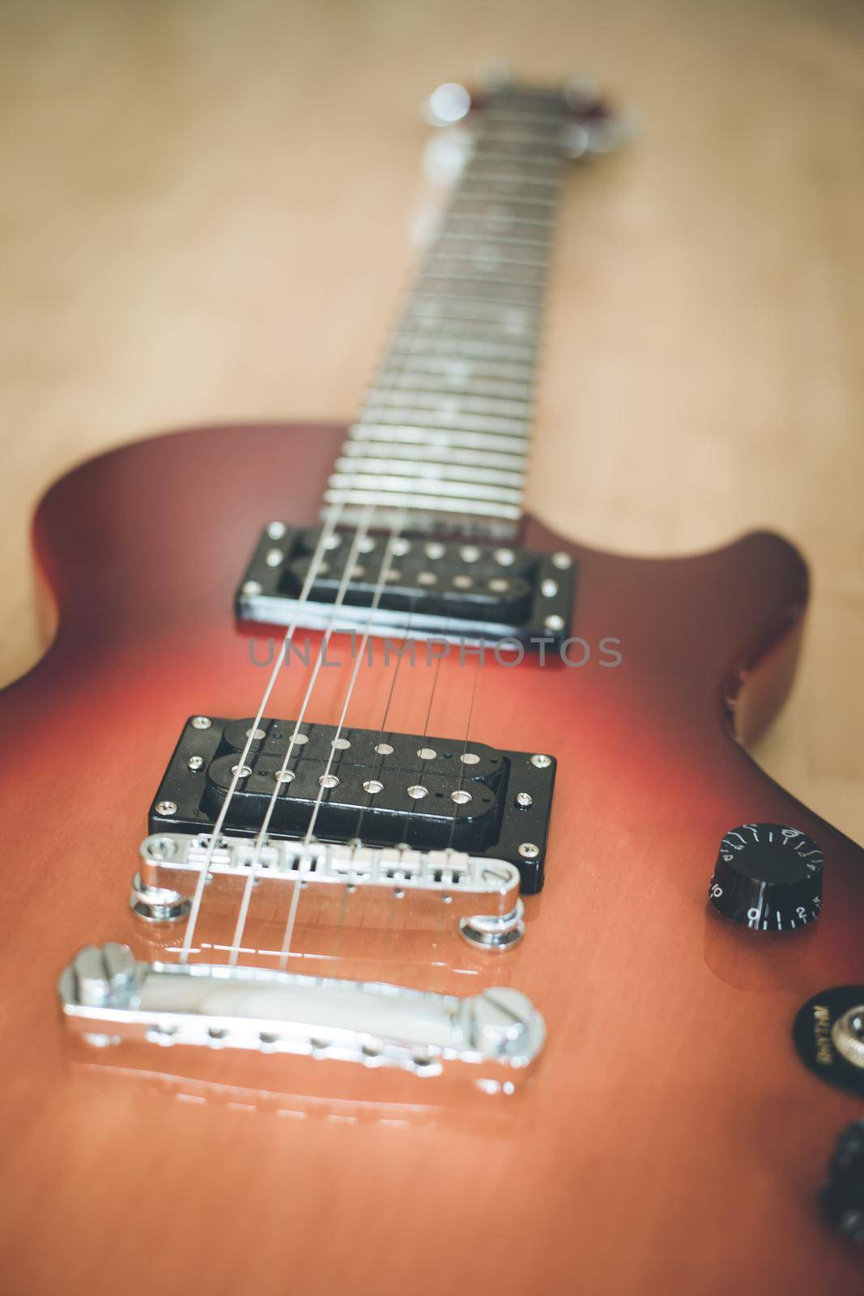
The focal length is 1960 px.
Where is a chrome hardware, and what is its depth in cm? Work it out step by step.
Location: (302, 1015)
Endpoints: (57, 988), (543, 1042)
Apparent size = √((543 - 57)² + (1042 - 988)²) = 489 px
Physical size ≈ 9.8 cm
Depth = focal length · physical size / apparent size = 1960 · 9.8 / 489 = 39.3 cm
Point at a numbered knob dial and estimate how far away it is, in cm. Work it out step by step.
Location: (768, 878)
Endpoints: (718, 857), (820, 900)
Apparent size = √((820 - 718)² + (900 - 857)²) = 111 px
Physical size ≈ 2.4 cm
Depth = focal length · physical size / apparent size = 1960 · 2.4 / 111 = 42.4 cm
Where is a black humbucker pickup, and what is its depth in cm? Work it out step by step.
Location: (362, 790)
Endpoints: (168, 770), (548, 809)
Apparent size = √((548 - 168)² + (809 - 770)²) = 382 px
Physical size ≈ 8.7 cm
Depth = focal length · physical size / apparent size = 1960 · 8.7 / 382 = 44.6 cm
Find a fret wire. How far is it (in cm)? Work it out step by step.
Location: (429, 471)
Endpoints: (336, 463), (524, 479)
Apparent size = √((524 - 336)² + (479 - 463)²) = 189 px
Physical size ≈ 5.6 cm
Depth = focal length · physical size / apparent size = 1960 · 5.6 / 189 = 58.1 cm
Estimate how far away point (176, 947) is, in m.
0.414
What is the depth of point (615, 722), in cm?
48.7
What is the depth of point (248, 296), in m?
0.822
